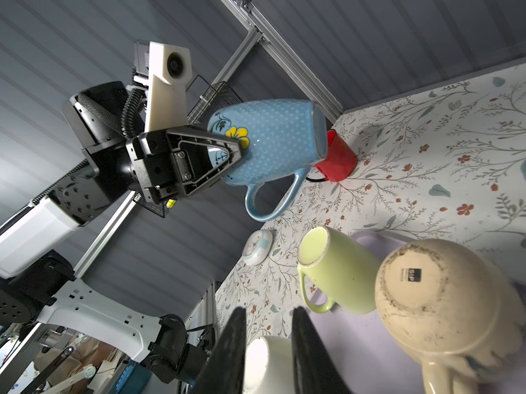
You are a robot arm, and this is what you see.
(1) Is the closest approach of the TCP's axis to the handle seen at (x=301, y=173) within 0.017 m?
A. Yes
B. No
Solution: B
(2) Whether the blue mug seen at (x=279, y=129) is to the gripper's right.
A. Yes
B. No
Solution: A
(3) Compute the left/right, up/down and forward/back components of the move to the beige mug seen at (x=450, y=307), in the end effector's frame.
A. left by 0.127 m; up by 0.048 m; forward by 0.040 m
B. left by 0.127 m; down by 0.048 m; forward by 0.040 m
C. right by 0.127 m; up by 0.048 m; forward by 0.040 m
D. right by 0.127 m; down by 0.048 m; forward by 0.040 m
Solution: D
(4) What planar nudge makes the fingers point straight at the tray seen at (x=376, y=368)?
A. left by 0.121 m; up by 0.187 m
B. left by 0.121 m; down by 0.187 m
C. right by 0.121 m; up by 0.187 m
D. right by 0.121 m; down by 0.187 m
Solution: D
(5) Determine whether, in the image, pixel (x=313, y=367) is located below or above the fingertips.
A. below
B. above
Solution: A
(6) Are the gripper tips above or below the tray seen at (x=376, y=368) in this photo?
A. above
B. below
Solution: A
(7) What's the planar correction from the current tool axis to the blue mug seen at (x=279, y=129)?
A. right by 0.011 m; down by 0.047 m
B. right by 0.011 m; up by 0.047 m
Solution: B
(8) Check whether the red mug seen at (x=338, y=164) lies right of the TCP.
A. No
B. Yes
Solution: B
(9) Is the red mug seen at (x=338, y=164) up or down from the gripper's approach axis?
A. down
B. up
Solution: A
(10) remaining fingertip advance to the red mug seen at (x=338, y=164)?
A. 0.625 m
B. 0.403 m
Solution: B
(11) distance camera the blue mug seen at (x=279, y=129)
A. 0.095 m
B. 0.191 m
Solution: B
